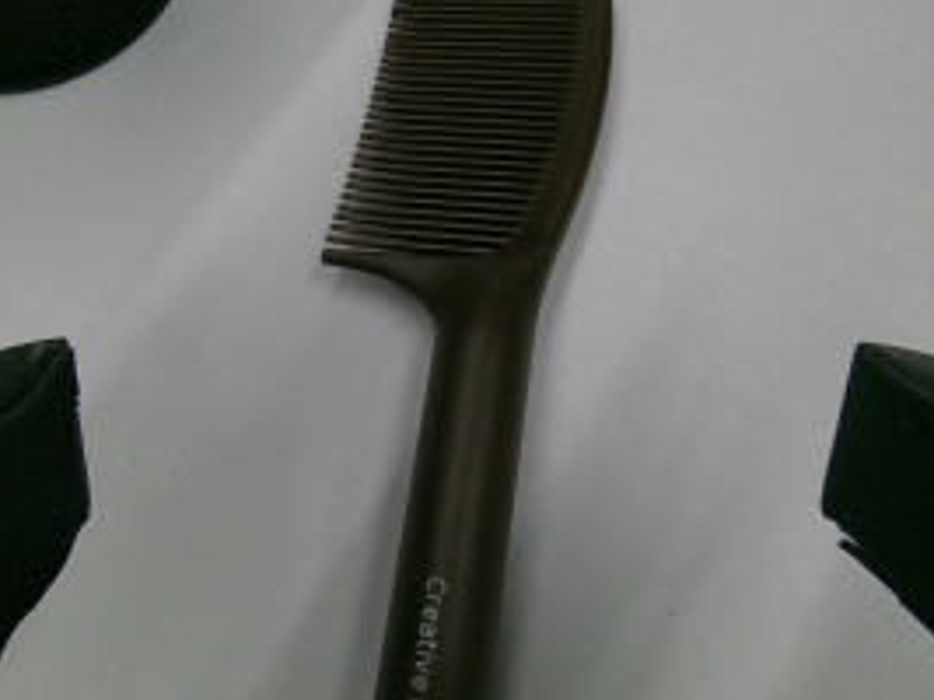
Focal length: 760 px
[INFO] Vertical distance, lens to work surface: 14.8 cm
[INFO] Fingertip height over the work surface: 3.8 cm
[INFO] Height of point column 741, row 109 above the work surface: 0.0 cm
